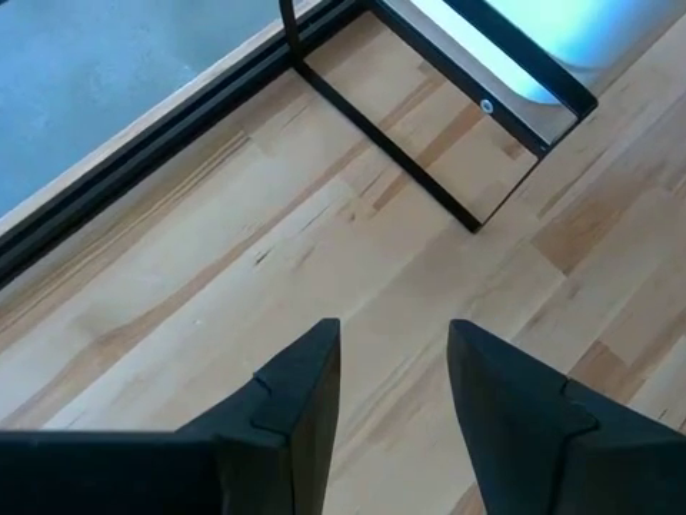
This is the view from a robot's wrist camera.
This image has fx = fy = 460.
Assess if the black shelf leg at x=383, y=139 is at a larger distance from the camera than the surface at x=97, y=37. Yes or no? no
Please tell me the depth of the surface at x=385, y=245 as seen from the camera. I'd say 34.6cm.
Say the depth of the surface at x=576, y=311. Somewhere near 33.5cm.
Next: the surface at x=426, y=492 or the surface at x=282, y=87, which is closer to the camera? Closer: the surface at x=426, y=492
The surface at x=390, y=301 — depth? 33.4cm from the camera.
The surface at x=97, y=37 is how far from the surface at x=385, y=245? Approximately 152.1cm.
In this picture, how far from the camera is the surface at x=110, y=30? The depth is 146.7cm.
